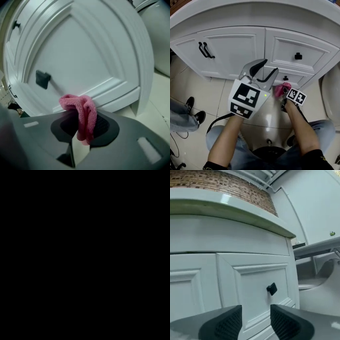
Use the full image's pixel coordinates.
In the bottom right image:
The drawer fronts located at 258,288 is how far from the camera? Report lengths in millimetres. 179 mm
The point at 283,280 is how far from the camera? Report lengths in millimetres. 252 mm
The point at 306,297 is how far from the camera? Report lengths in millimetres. 455 mm
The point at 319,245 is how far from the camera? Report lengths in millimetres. 465 mm
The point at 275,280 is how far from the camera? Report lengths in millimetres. 225 mm
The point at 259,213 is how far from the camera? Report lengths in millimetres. 203 mm
